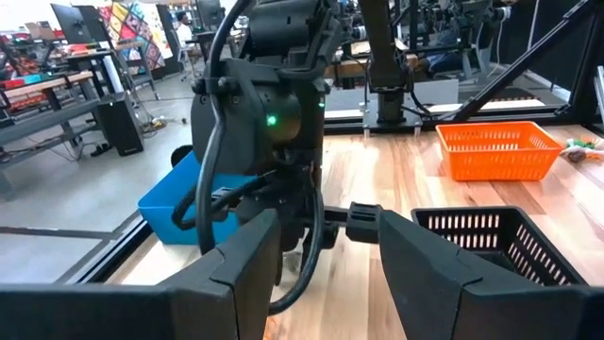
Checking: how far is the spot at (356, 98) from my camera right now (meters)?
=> 1.612 meters
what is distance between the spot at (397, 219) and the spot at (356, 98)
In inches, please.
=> 62.6 inches
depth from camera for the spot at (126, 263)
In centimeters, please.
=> 40.1 centimeters
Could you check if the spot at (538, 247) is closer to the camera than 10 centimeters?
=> nope
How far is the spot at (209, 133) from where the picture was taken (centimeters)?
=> 20.9 centimeters
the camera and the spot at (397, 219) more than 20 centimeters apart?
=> nope
